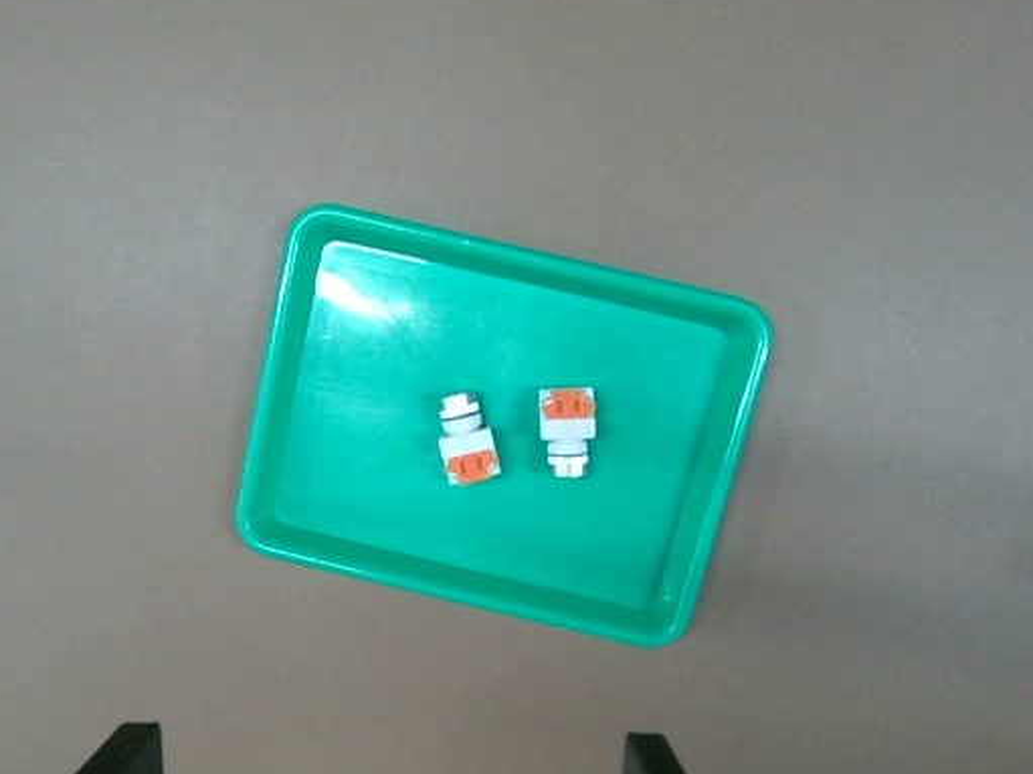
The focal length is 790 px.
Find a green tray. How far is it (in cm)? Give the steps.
Position in the image: (356, 393)
Endpoints: (261, 374), (730, 481)
Span in the image = √((730 − 261)² + (481 − 374)²) = 481 px
Actual span ≈ 33.8 cm
Distance = focal length × actual span / span in the image = 790 × 33.8 / 481 = 55.5 cm
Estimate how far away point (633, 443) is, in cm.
56.8
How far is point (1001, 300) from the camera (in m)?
0.536
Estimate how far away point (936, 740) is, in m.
0.594
